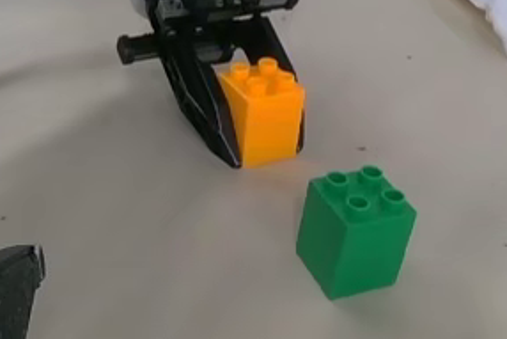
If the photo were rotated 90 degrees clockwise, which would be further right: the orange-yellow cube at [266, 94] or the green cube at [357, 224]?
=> the orange-yellow cube
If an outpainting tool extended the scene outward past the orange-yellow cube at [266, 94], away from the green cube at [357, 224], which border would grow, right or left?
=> left
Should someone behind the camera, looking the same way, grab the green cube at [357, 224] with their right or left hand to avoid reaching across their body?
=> right
